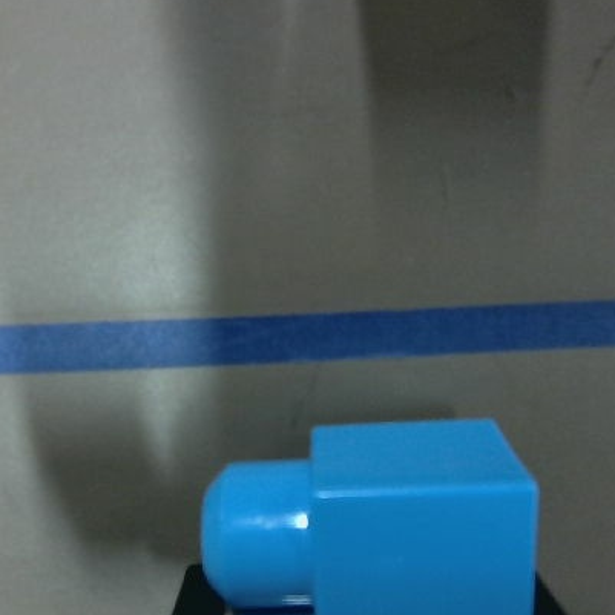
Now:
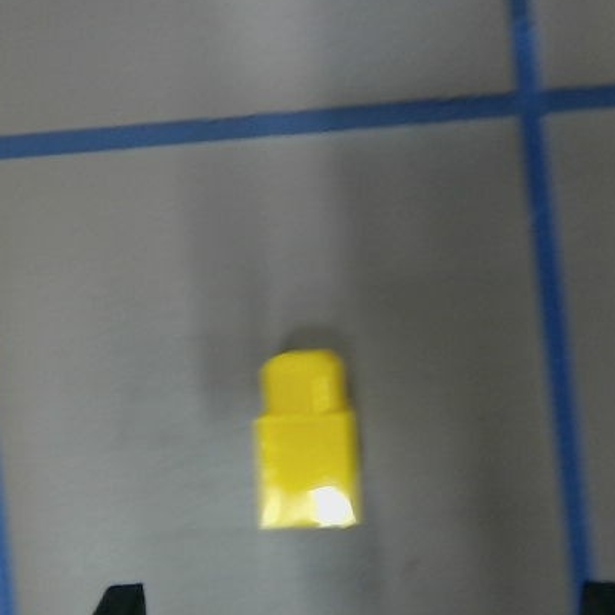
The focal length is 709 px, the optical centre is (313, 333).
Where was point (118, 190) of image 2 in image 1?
out of view
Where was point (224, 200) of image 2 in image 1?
out of view
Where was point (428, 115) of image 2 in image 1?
out of view
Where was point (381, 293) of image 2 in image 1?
out of view
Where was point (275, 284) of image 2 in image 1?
out of view
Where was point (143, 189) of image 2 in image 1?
out of view
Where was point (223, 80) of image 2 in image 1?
out of view
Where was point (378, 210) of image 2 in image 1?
out of view
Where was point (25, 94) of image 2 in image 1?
out of view
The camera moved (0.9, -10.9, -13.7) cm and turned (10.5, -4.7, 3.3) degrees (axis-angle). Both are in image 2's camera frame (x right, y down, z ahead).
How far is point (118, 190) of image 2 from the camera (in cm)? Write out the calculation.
Same point in image 1: out of view, so can't triangulate
Depth by eye ≈ 29.0 cm
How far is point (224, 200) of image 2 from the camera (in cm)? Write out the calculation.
Same point in image 1: out of view, so can't triangulate
Depth by eye ≈ 28.9 cm
